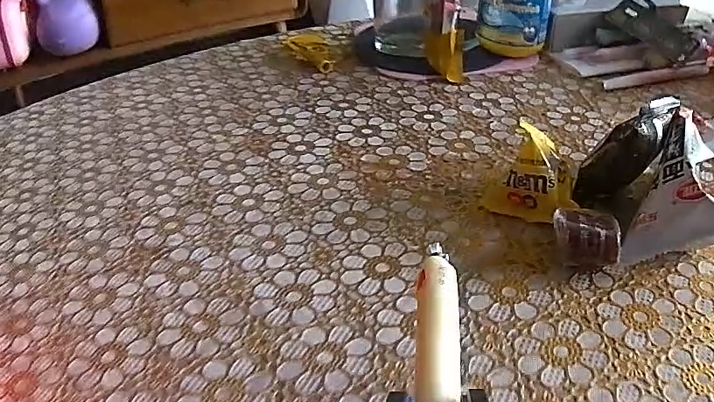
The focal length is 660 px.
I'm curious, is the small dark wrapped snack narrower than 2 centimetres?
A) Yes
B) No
B)
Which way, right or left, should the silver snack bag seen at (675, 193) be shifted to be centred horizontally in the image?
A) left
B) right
A)
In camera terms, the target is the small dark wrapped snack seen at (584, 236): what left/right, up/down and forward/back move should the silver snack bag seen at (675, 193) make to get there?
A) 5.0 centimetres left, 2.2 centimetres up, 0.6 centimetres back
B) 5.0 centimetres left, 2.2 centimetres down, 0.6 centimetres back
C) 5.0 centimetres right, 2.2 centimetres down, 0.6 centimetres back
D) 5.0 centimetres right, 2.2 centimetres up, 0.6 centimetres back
B)
